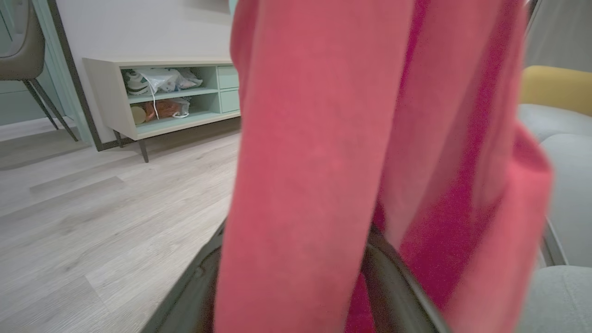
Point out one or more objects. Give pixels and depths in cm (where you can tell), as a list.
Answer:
- hanging red cloth (314, 162)
- sideboard (162, 97): 128.3 cm

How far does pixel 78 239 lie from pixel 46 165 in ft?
2.734

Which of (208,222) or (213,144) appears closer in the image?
(208,222)

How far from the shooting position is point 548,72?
1955 mm

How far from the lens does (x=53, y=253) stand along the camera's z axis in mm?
722

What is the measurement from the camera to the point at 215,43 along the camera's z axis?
1.778 meters

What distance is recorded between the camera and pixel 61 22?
1064 mm

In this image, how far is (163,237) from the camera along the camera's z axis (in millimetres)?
812

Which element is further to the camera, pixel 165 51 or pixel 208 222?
pixel 165 51

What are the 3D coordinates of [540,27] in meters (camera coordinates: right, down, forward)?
(2.709, -1.537, 2.406)

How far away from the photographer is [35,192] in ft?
3.327

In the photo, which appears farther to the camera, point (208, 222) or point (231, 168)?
point (231, 168)

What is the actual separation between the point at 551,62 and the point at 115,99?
4.010 m

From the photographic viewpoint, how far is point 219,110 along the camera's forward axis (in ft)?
5.152

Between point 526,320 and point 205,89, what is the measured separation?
5.386ft

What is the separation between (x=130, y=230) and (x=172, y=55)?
1.228 meters

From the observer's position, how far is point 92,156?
1.357 m

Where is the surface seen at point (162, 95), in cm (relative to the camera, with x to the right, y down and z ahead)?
(-74.3, -39.5, 127.7)
